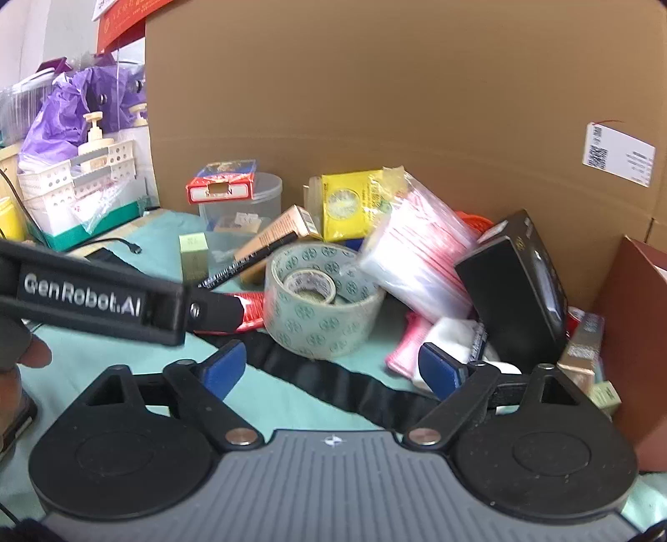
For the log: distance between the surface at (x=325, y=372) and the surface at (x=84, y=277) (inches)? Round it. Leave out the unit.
7

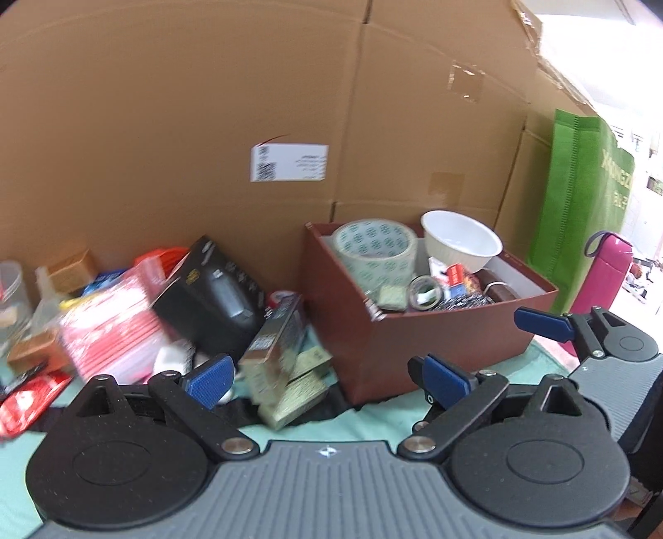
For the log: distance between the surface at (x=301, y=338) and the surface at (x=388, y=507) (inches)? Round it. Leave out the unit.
11

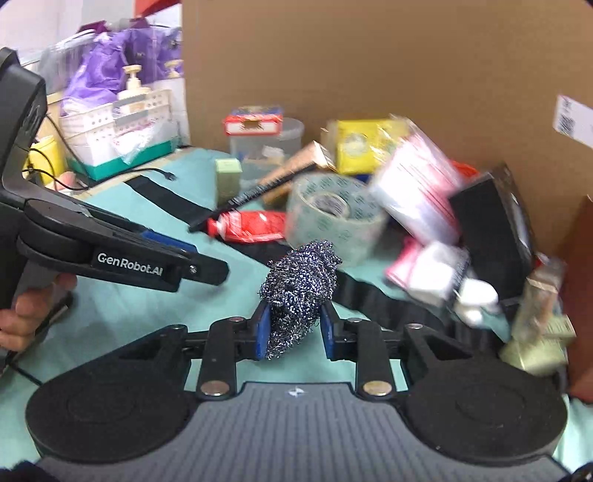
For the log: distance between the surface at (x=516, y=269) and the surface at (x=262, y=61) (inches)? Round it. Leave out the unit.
15

